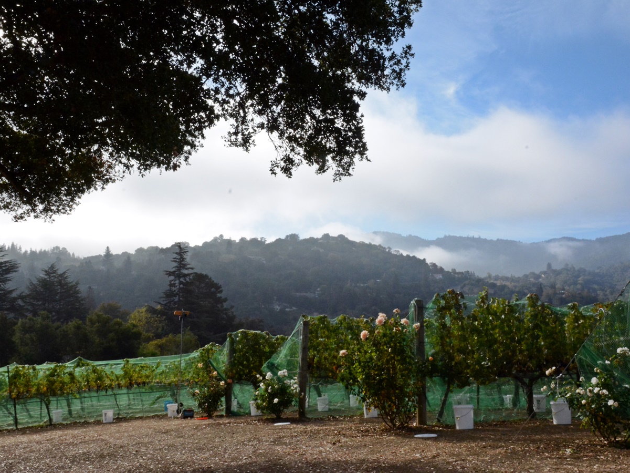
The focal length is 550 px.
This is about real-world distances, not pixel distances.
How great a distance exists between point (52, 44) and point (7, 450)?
606 cm

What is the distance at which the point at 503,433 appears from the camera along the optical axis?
7376 millimetres

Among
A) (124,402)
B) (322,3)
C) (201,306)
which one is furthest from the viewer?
(201,306)

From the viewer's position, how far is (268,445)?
7.15 m

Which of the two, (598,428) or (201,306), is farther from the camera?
(201,306)

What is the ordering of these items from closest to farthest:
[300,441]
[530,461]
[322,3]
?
[530,461]
[322,3]
[300,441]

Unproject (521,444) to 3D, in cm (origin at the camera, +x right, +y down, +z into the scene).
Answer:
(238, 239, 620)

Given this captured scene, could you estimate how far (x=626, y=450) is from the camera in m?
5.40

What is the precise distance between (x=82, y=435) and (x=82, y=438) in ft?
1.98

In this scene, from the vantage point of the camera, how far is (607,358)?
613 centimetres

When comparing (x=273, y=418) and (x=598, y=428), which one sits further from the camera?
(x=273, y=418)

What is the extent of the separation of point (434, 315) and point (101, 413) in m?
9.82

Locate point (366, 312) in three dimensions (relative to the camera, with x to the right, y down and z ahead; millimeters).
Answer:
(6040, 8831, 63348)

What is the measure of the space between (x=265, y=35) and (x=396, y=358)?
475 centimetres

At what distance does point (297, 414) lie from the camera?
1156 centimetres

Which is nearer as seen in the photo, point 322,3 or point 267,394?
point 322,3

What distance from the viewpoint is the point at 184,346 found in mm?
34300

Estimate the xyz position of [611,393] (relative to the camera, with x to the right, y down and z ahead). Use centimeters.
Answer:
(306, 162, 552)

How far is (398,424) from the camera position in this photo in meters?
8.43

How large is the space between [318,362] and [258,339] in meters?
1.91

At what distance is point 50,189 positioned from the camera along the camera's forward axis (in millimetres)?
7715

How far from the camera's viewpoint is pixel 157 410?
49.6 ft

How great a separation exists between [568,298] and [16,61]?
4923cm
